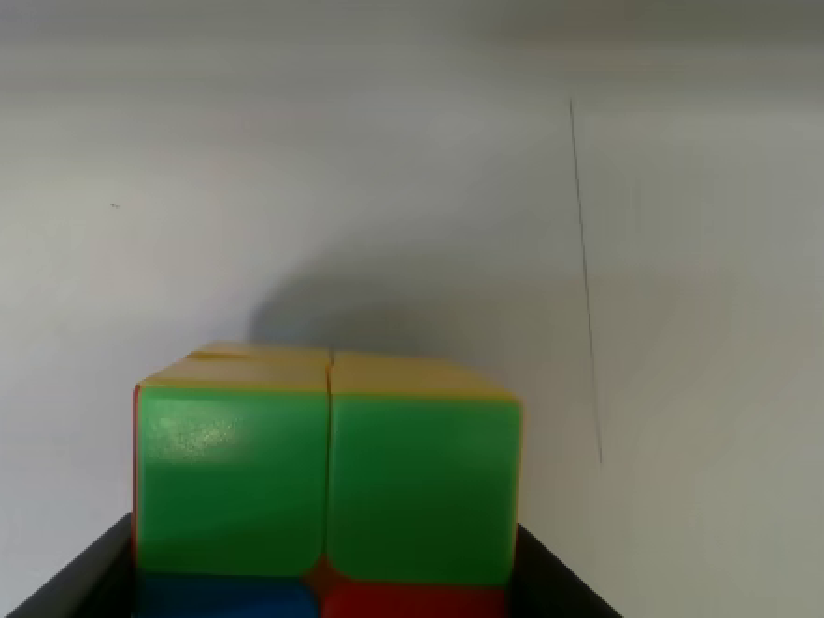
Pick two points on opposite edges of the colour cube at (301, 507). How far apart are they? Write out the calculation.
Physical span ~ 4.8 cm
Edges: (135, 507), (514, 507)
Apparent span = 514 - 135 = 379 px
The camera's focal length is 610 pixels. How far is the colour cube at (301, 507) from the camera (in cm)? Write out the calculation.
Distance = focal length * physical span / apparent span = 610 * 4.8 / 379 = 7.7 cm
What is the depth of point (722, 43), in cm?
17.2
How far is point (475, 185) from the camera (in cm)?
16.0
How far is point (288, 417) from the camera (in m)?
0.075
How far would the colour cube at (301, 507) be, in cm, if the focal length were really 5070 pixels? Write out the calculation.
Distance = focal length * physical span / apparent span = 5070 * 4.8 / 379 = 64.2 cm
